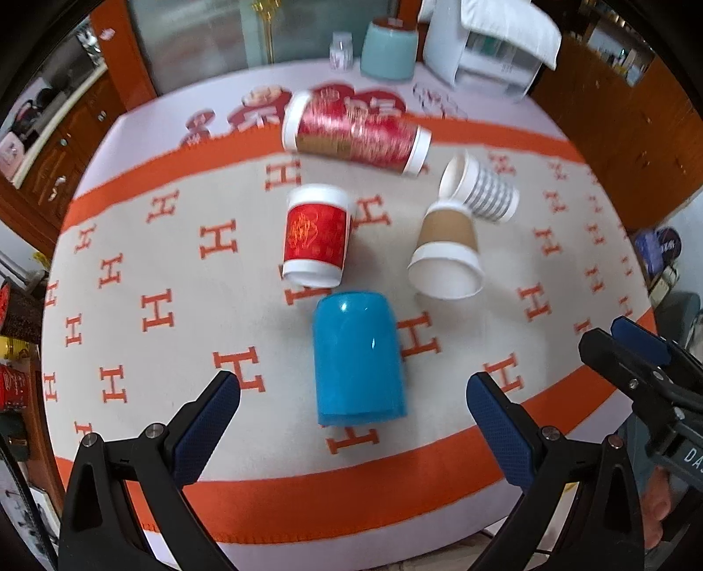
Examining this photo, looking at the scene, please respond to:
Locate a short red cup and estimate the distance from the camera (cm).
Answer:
[316, 237], 22.6 cm

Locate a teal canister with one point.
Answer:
[389, 48]

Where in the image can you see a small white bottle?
[342,50]

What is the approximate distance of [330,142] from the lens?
28.5 centimetres

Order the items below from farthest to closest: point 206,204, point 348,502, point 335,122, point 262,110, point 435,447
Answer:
1. point 262,110
2. point 206,204
3. point 335,122
4. point 435,447
5. point 348,502

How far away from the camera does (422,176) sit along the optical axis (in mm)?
337

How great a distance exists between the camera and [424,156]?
0.933ft

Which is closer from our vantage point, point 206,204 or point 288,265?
point 288,265

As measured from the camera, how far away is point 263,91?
396 mm

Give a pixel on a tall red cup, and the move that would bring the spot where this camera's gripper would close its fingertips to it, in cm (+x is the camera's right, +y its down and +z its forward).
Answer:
(356, 131), offset (0.7, -22.8, 14.2)

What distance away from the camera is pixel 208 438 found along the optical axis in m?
0.081

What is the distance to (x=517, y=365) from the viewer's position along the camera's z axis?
26.4 cm

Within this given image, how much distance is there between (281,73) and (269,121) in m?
0.217

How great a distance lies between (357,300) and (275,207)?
0.169m

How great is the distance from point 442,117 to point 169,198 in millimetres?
478

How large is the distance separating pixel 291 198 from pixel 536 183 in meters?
0.423

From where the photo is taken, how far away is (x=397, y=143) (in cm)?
27.6

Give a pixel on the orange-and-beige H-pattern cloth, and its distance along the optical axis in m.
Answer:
(132,272), 0.262 m

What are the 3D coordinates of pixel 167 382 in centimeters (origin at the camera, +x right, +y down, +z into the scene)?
(-19.3, 9.0, 22.9)

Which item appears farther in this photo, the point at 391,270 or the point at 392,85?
the point at 392,85

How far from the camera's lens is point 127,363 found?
22.9cm

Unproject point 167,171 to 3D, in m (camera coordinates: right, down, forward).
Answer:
(-0.284, -0.196, 0.315)

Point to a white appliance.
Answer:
(487,48)
